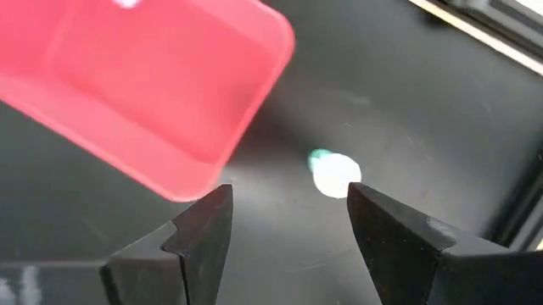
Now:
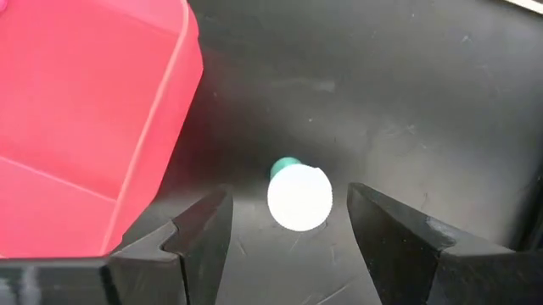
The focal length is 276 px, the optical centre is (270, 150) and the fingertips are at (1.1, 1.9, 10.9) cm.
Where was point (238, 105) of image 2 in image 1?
[292, 105]
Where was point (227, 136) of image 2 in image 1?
[280, 127]
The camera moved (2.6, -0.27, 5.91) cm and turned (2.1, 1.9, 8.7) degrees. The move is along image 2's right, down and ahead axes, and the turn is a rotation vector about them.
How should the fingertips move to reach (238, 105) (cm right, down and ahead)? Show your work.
Match in image 1: (292, 105)
Lens distortion: small
Corrected for the turn = (292, 105) rotated by (-2.1, -1.9, -8.7) degrees = (277, 113)
Shift in x = 277 - 238 = 39 px
Pixels from centre = 277 - 270 = 7 px
Depth = (focal length · move right - pixels from centre · move ahead) / shift = (276 · 2.6 - 7 · 5.91) / 39 = (717.6 - 41.37) / 39 = 676.23 / 39 = 17.3 cm
Right of the camera = (x - centre x) · depth / focal length = (238 - 270) · 17.3 / 276 = -2.0 cm
Down from the camera = (y - centre y) · depth / focal length = (105 - 150) · 17.3 / 276 = -2.8 cm
Offset = (right, down, depth) - fingertips = (-2.0, -2.8, 17.3) - (1.1, 1.9, 10.9) = (-3.1, -4.7, 6.4) cm
Would closing now pinch that exact spot? no
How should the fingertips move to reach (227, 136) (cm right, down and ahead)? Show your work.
Match in image 1: (280, 127)
Lens distortion: small
Corrected for the turn = (280, 127) rotated by (-2.1, -1.9, -8.7) degrees = (268, 137)
Shift in x = 268 - 227 = 41 px
Pixels from centre = 268 - 270 = -2 px
Depth = (focal length · move right - pixels from centre · move ahead) / shift = (276 · 2.6 - (-2) · 5.91) / 41 = (717.6 - (-11.82)) / 41 = 729.42 / 41 = 17.8 cm
Right of the camera = (x - centre x) · depth / focal length = (227 - 270) · 17.8 / 276 = -2.8 cm
Down from the camera = (y - centre y) · depth / focal length = (136 - 150) · 17.8 / 276 = -0.9 cm
Offset = (right, down, depth) - fingertips = (-2.8, -0.9, 17.8) - (1.1, 1.9, 10.9) = (-3.9, -2.8, 6.9) cm
Would closing now pinch that exact spot? no
